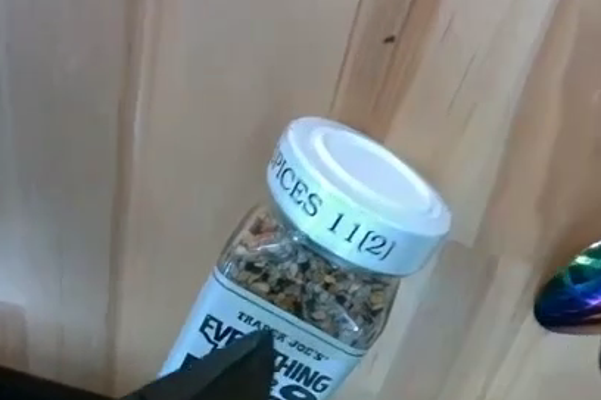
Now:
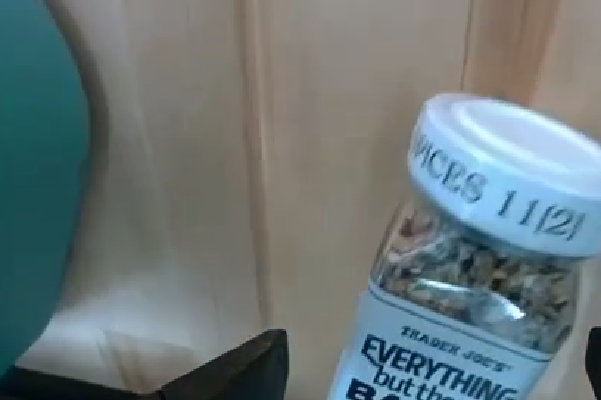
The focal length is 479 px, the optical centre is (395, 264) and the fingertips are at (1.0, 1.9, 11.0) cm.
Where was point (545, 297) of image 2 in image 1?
[365, 303]
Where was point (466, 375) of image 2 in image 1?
[289, 361]
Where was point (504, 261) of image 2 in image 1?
[335, 268]
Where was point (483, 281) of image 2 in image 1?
[316, 282]
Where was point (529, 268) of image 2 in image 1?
[355, 277]
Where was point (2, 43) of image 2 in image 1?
out of view
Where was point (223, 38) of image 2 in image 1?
[110, 15]
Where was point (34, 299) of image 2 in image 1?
out of view
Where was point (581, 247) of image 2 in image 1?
[391, 267]
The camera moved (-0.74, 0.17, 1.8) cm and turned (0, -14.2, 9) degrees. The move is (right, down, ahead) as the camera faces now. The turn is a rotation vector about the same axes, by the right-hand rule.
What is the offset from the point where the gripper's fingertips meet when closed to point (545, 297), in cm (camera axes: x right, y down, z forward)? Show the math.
In image 1: (365, 303)
Lens distortion: small
With the camera's turn undone = (365, 303) rotated by (0, 14.2, -9) degrees = (491, 298)
Disparity in x = 491 - 545 = -54 px
Pixels from centre = 491 - 395 = 96 px
Depth = (focal length * move right - pixels from centre * move ahead) / disparity = (479 * (-0.74) - 96 * 1.8) / (-54) = (-354.46 - 172.8) / (-54) = -527.26 / (-54) = 9.8 cm
Right of the camera = (x - centre x) * depth / focal length = (545 - 395) * 9.8 / 479 = 3.1 cm
Down from the camera = (y - centre y) * depth / focal length = (297 - 264) * 9.8 / 479 = 0.7 cm
From the fingertips = (right, down, depth) - fingertips = (3.1, 0.7, 9.8) - (1.0, 1.9, 11.0) = (2.1, -1.2, -1.2) cm
If I closed now, would that point be between the fingertips? maybe
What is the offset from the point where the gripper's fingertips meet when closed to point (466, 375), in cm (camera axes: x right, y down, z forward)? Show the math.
In image 1: (289, 361)
Lens distortion: small
With the camera's turn undone = (289, 361) rotated by (0, 14.2, -9) degrees = (425, 365)
Disparity in x = 425 - 466 = -41 px
Pixels from centre = 425 - 395 = 30 px
Depth = (focal length * move right - pixels from centre * move ahead) / disparity = (479 * (-0.74) - 30 * 1.8) / (-41) = (-354.46 - 54) / (-41) = -408.46 / (-41) = 10.0 cm
Right of the camera = (x - centre x) * depth / focal length = (466 - 395) * 10.0 / 479 = 1.5 cm
Down from the camera = (y - centre y) * depth / focal length = (375 - 264) * 10.0 / 479 = 2.3 cm
From the fingertips = (right, down, depth) - fingertips = (1.5, 2.3, 10.0) - (1.0, 1.9, 11.0) = (0.5, 0.4, -1.0) cm
If I closed now, would that point be between the fingertips? yes
